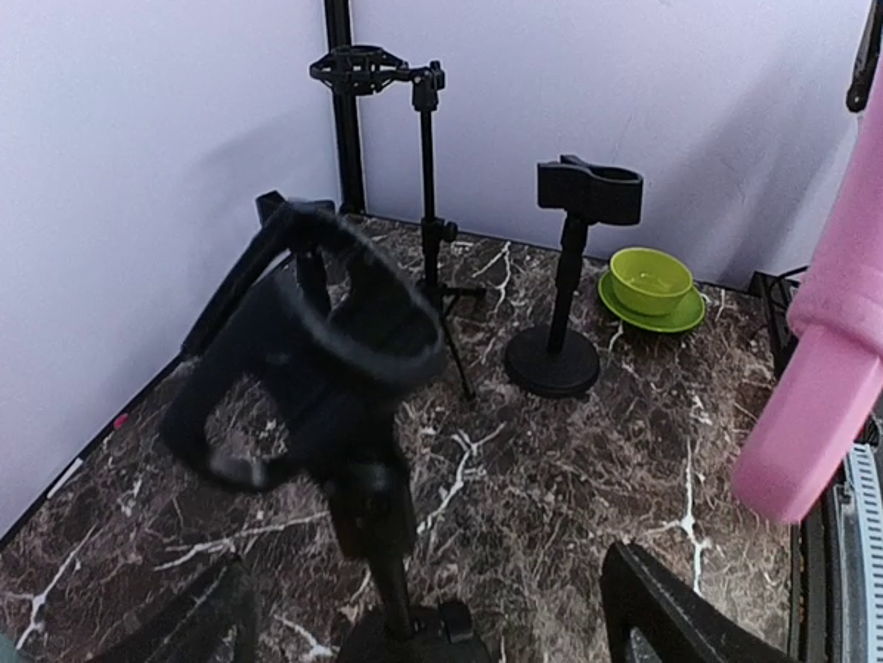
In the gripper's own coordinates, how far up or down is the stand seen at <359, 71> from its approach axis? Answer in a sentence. The TCP, moving up or down in gripper coordinates to center on the stand seen at <359, 71>, needs to go 11.4 centimeters up.
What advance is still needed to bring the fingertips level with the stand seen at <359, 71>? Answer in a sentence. Counting only the direction the gripper points, the stand seen at <359, 71> is ahead of the jaw tips by 42.2 centimeters.
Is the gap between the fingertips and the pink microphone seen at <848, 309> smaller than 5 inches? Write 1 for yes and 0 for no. 1
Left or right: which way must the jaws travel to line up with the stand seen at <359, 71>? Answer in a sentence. To center on the stand seen at <359, 71>, the arm must translate left.
